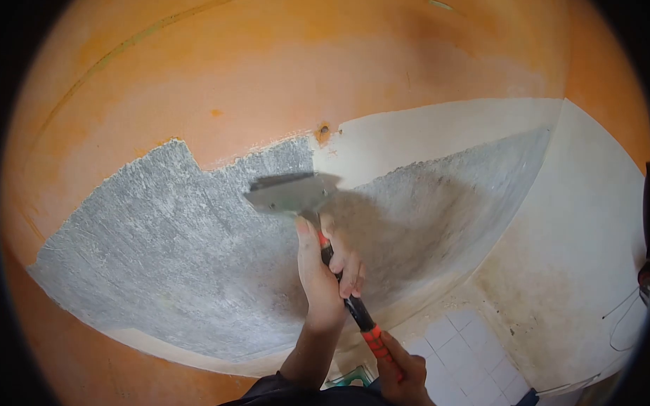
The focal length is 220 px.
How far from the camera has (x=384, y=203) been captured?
1.157ft

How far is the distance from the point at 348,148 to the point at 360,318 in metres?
0.205

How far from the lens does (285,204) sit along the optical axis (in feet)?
0.744

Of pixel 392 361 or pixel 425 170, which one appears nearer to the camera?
pixel 392 361

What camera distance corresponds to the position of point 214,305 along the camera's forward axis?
0.357 metres

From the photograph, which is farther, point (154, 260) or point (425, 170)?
point (425, 170)

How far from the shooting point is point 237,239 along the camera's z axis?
278mm

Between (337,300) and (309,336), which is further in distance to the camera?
(309,336)

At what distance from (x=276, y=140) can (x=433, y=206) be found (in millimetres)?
373

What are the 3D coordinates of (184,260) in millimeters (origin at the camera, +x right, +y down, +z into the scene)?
(-206, 82, 259)

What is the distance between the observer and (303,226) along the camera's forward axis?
0.222 m

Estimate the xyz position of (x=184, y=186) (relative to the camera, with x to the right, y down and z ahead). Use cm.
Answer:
(-15.2, -1.9, 19.7)

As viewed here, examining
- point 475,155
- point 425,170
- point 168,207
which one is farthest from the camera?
point 475,155

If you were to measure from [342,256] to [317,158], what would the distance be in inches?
4.52

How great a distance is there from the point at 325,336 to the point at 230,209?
20.4 centimetres

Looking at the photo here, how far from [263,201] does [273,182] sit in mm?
27

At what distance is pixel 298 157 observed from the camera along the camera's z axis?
0.783ft

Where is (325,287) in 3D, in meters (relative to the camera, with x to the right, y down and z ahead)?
(0.001, 0.086, 0.211)

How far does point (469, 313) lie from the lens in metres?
1.685

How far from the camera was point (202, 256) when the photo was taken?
0.885ft

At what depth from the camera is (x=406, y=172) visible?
0.323 metres

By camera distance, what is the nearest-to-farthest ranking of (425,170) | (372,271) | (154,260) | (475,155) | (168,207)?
(168,207)
(154,260)
(425,170)
(475,155)
(372,271)

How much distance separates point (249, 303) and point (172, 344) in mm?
349
